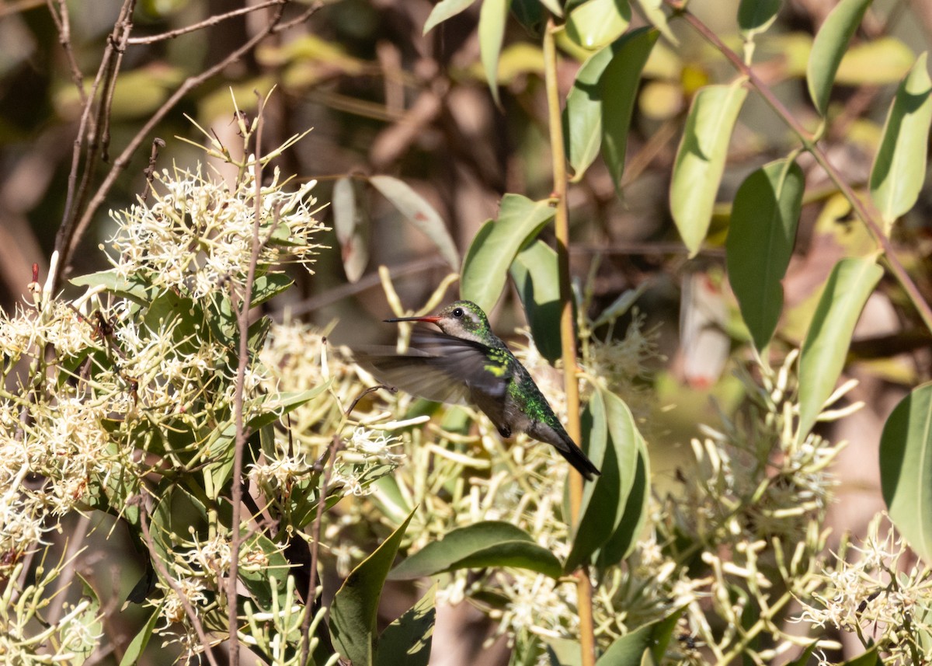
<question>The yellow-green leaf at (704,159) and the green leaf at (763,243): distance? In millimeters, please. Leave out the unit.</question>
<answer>35</answer>
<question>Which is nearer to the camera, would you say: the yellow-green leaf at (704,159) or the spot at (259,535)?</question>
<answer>spot at (259,535)</answer>
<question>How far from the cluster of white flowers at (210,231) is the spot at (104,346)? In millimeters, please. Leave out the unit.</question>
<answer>51</answer>
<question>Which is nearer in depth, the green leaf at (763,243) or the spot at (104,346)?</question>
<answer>spot at (104,346)</answer>
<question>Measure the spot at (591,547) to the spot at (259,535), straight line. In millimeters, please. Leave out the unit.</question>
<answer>122</answer>
